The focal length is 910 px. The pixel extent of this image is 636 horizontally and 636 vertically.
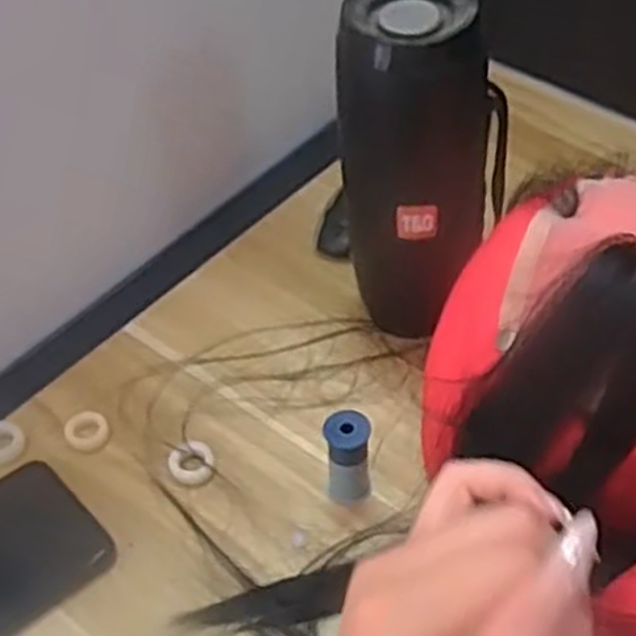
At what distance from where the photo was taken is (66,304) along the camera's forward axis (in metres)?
0.539

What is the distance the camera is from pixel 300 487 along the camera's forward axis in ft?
1.494

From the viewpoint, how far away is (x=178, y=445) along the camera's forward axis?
47.1 centimetres

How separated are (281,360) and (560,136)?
0.795 ft

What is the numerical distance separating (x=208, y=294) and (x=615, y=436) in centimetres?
27.8

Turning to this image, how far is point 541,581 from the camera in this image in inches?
9.03

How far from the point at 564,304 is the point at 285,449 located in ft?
0.567

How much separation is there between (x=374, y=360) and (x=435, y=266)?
0.063 metres

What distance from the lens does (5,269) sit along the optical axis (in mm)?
473

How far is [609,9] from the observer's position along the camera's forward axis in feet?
1.995

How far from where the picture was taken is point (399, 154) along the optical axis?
1.496 feet

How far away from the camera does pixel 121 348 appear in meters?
0.531

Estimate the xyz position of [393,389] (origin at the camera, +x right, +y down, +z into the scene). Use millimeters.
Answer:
(42, 40, 502)

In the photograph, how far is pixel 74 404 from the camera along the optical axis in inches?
19.71

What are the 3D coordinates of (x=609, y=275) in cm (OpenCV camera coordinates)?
(11.8, -1.6, 37.0)

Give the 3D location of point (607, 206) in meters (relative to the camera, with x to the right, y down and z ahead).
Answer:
(0.128, -0.048, 0.405)

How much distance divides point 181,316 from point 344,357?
0.103 metres

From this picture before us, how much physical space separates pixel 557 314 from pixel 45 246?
0.271 meters

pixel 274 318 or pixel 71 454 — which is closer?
pixel 71 454
